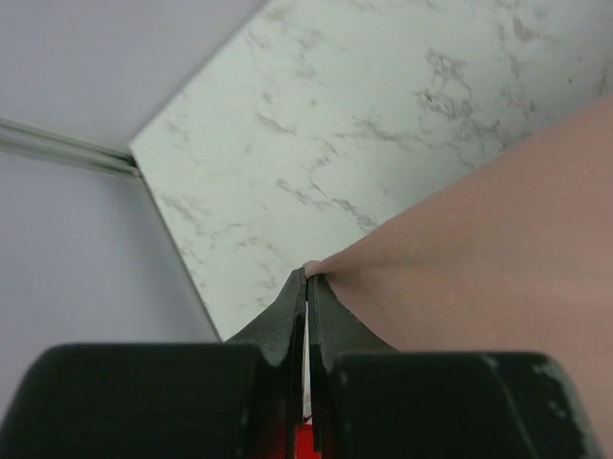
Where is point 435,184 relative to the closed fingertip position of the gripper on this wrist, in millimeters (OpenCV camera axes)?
(139, -71, 269)

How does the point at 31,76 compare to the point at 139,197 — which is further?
the point at 139,197

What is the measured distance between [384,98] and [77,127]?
44.6 centimetres

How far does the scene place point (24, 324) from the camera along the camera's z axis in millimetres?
382

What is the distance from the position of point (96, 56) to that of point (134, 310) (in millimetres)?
333

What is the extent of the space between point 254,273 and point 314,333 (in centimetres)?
43.1

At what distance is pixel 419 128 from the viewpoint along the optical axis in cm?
42.9

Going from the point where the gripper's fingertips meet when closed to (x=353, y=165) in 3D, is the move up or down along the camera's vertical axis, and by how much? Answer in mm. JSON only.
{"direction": "up", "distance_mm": 98}

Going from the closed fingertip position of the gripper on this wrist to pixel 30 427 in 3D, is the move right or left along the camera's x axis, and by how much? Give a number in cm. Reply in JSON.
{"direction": "left", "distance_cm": 2.1}

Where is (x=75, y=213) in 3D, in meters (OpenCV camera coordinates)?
(-0.328, -0.024, 0.516)

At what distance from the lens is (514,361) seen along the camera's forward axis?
0.109ft

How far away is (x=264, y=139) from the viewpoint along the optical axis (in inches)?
20.23

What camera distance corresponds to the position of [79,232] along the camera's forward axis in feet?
1.66

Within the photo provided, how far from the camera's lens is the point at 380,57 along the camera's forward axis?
0.45 meters

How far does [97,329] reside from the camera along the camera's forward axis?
445mm

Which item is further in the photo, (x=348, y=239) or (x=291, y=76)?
(x=291, y=76)

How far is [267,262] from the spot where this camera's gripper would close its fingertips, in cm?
35.7

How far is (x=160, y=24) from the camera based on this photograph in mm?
480

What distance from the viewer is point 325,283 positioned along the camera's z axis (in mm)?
125

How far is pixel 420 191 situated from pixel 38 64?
1.567 ft

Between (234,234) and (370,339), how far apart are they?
0.46 metres

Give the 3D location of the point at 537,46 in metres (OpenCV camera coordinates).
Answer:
(0.234, -0.191, 0.384)

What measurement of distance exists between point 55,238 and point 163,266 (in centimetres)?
16.3

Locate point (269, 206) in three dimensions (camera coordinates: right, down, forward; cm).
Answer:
(-5.7, -3.3, 50.5)

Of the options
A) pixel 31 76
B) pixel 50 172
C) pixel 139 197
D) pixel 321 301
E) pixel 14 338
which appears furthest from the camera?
pixel 139 197

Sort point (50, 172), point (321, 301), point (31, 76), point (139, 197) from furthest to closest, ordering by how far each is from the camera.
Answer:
1. point (139, 197)
2. point (50, 172)
3. point (31, 76)
4. point (321, 301)

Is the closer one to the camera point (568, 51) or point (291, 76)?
point (568, 51)
